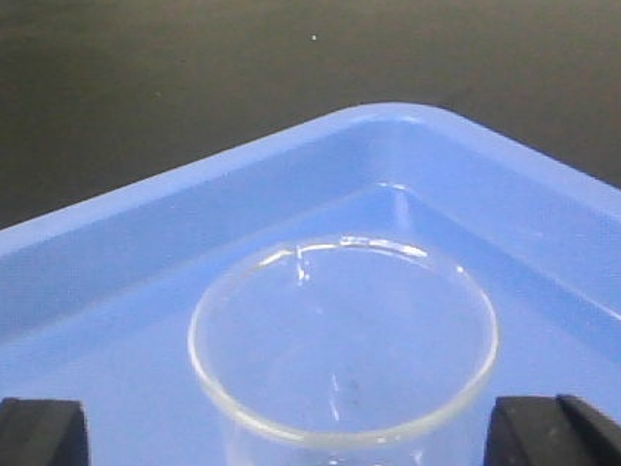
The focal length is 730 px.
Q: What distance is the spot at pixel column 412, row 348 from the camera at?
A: 17.0 centimetres
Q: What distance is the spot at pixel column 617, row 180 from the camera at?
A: 33.7 centimetres
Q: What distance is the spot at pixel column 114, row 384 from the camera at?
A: 23.8 centimetres
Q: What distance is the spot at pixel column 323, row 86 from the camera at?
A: 43.9 centimetres
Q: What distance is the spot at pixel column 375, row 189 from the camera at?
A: 30.4 centimetres
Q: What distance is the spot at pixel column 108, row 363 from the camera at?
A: 24.5 centimetres
